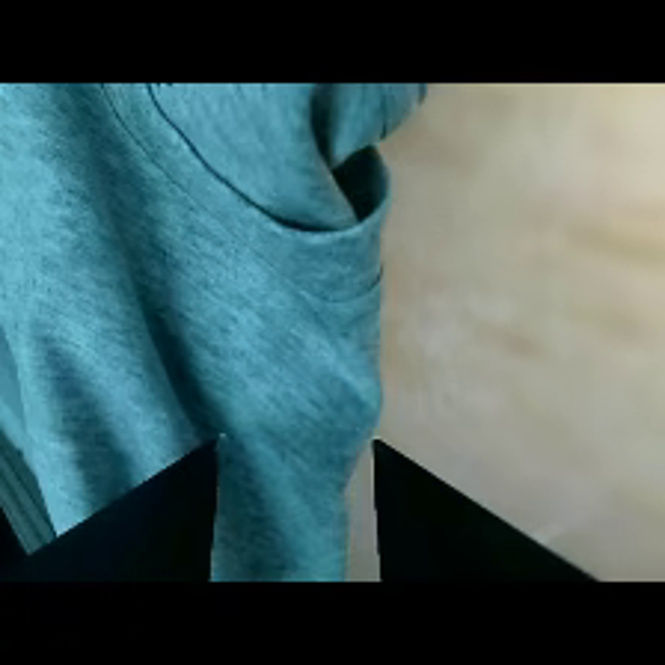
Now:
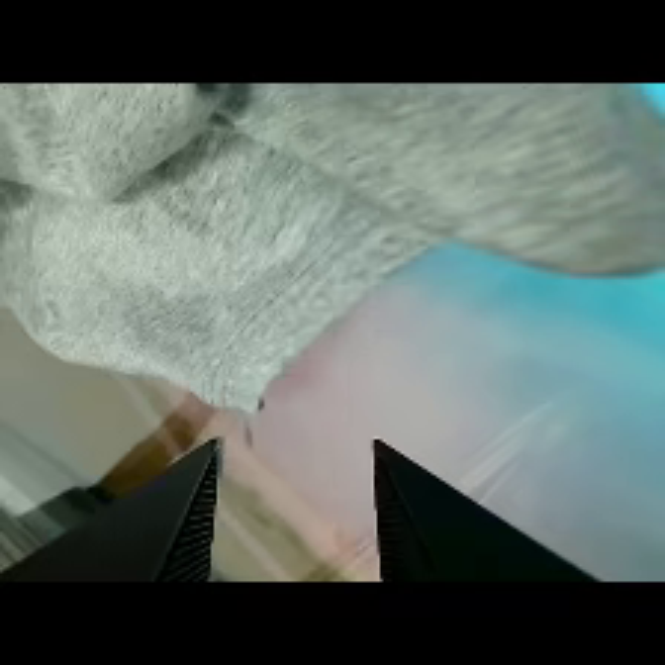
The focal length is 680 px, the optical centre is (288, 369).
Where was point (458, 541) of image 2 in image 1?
on the gripper
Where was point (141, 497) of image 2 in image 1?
on the gripper
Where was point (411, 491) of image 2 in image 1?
on the gripper
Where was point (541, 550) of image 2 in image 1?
on the gripper
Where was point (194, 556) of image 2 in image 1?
on the gripper
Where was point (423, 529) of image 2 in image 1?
on the gripper
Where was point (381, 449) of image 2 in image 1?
on the gripper
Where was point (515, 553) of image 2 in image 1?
on the gripper
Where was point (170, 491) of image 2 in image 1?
on the gripper
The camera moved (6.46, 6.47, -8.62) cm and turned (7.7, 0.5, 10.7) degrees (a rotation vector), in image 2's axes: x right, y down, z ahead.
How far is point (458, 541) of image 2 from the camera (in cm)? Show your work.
Match in image 1: it moves with the camera, so can't triangulate
Depth by eye ~ 13.4 cm
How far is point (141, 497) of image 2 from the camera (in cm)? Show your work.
Match in image 1: it moves with the camera, so can't triangulate
Depth by eye ~ 15.6 cm
